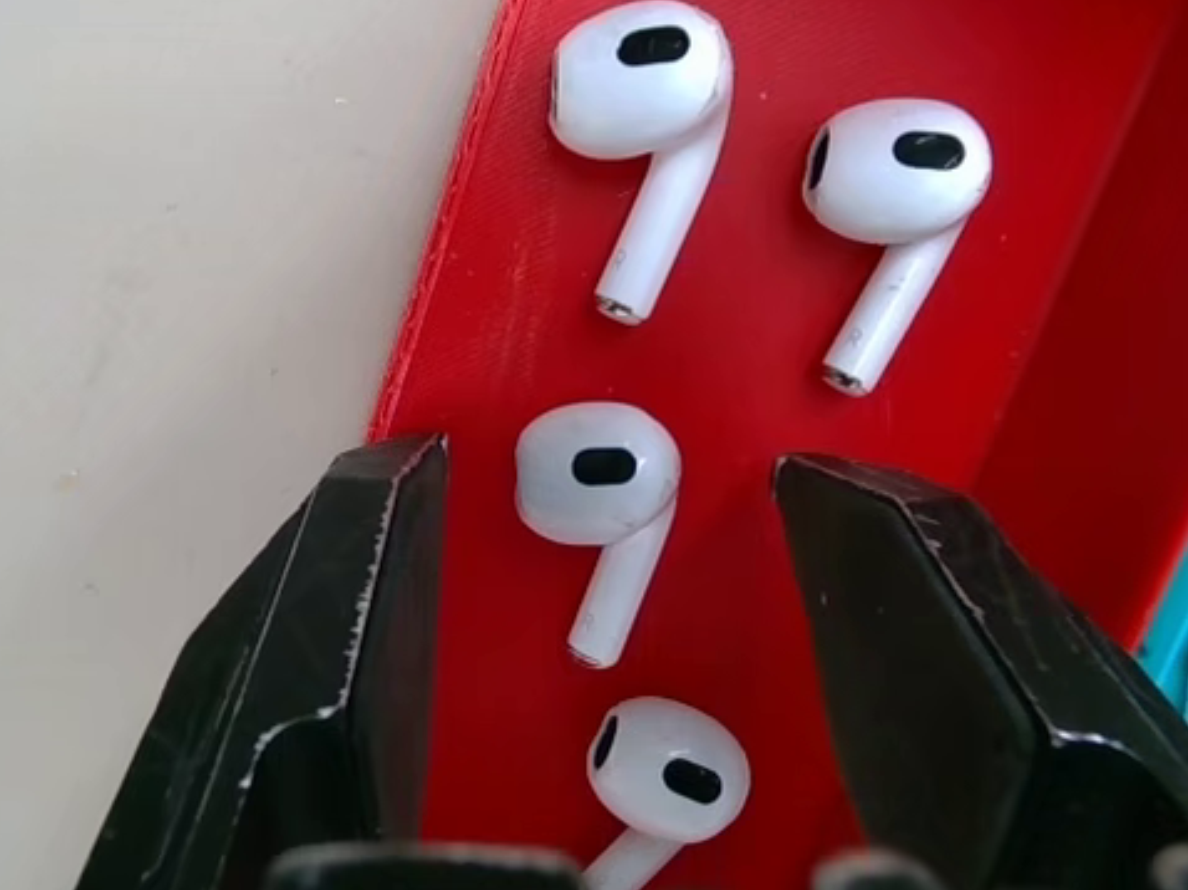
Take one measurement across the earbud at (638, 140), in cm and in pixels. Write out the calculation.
Real size ≈ 3.2 cm
Opposite edges: (628, 324), (647, 1)
Size in the image = √((647 - 628)² + (324 - 1)²) = 324 px
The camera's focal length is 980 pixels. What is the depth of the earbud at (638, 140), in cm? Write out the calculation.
Distance = focal length × real size / size in the image = 980 × 3.2 / 324 = 9.7 cm
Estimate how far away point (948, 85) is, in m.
0.107
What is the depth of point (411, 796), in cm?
7.7
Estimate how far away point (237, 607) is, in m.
0.071
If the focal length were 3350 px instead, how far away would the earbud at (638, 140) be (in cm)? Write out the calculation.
Distance = focal length × real size / size in the image = 3350 × 3.2 / 324 = 33.1 cm
